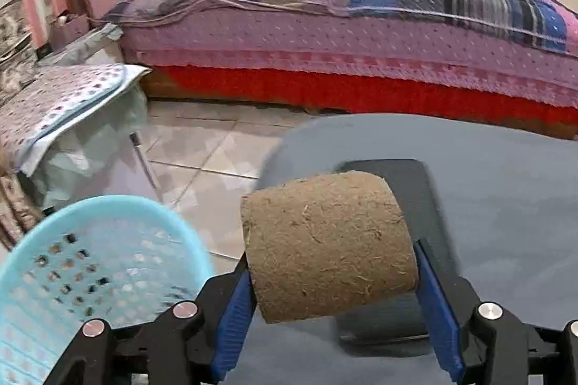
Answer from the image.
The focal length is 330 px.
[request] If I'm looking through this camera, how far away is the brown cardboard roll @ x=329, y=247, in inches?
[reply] 4.0 in.
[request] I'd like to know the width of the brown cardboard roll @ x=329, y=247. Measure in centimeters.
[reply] 5.3 cm.
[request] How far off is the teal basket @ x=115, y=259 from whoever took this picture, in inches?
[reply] 11.4 in.
